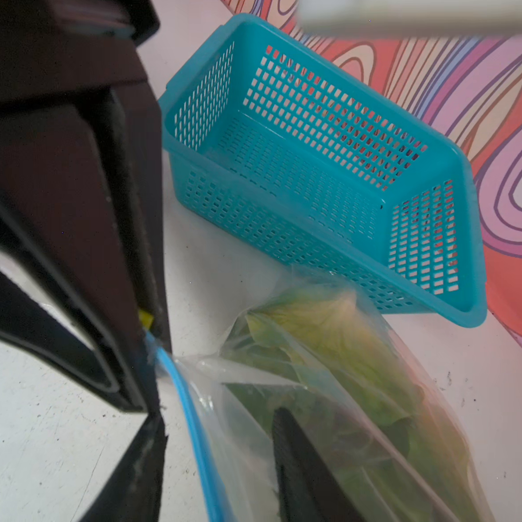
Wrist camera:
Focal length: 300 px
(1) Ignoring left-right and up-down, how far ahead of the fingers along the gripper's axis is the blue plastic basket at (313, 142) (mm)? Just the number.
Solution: 416
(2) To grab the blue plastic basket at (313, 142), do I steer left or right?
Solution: right
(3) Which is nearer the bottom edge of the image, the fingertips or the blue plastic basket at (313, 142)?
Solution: the fingertips
